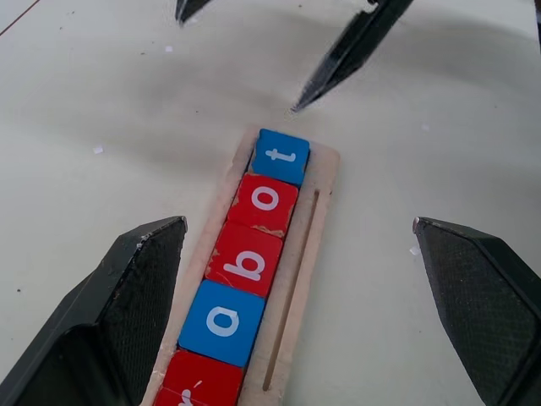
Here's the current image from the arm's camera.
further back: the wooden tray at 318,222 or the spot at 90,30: The spot at 90,30.
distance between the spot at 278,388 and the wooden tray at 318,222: 85 mm.
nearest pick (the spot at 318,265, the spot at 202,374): The spot at 202,374.
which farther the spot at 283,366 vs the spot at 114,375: The spot at 283,366.
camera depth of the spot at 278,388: 148 mm.
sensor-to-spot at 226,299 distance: 158 mm.
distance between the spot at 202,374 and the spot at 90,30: 227 mm.
